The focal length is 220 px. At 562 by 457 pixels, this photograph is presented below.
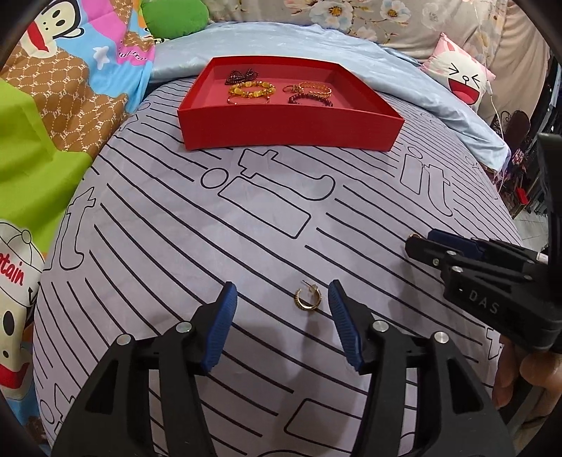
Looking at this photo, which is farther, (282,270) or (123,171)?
(123,171)

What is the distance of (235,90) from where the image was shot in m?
0.274

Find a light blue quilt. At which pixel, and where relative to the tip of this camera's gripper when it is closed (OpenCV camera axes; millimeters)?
(281, 42), offset (0, -559, 312)

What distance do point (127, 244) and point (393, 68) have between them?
32.10 inches

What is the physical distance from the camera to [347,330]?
3.25 inches

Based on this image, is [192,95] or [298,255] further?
[192,95]

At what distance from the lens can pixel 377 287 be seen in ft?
0.477

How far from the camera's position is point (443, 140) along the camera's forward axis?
0.302 meters

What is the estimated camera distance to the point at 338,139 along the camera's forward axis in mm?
215

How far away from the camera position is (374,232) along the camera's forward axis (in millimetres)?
171

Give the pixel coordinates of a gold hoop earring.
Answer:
(308, 299)

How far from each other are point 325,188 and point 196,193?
0.114 meters

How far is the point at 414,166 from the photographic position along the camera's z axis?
23.2 centimetres

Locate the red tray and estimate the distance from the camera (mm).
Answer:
(288, 128), 197 mm

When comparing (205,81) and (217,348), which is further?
(205,81)

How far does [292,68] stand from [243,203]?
32.3 centimetres

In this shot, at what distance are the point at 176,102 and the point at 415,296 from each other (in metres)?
0.389

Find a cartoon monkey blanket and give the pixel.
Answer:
(52, 105)

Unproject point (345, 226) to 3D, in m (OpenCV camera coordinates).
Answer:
(0.053, -0.001, 0.171)

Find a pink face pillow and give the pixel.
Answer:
(460,79)

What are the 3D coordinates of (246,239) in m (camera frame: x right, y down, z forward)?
(-0.025, 0.008, 0.156)

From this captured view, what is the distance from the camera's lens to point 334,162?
21.1 centimetres
